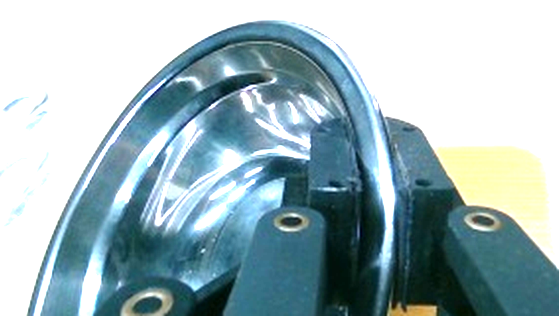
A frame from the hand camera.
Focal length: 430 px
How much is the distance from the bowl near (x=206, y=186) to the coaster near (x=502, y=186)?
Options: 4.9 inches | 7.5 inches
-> 4.9 inches
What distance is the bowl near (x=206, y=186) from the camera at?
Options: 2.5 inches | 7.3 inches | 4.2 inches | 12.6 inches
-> 7.3 inches
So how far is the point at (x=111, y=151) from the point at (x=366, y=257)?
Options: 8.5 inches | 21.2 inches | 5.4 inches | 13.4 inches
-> 5.4 inches
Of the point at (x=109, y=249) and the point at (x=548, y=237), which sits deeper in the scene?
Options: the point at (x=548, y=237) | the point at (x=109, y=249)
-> the point at (x=109, y=249)
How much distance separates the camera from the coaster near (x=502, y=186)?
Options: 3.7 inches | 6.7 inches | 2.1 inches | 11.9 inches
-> 6.7 inches
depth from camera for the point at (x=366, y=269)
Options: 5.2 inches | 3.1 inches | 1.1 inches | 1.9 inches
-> 3.1 inches
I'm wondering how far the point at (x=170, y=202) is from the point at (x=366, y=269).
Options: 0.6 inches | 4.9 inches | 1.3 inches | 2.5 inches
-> 4.9 inches
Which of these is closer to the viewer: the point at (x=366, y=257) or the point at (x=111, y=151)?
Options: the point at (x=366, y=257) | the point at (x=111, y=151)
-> the point at (x=366, y=257)
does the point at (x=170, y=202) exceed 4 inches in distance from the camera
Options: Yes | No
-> Yes
